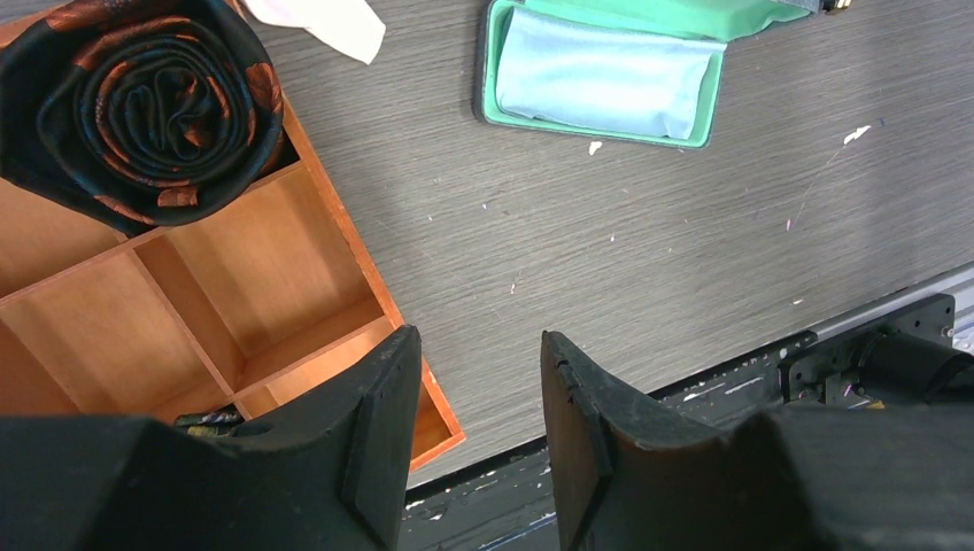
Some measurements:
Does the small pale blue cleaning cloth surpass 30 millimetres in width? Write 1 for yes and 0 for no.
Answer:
1
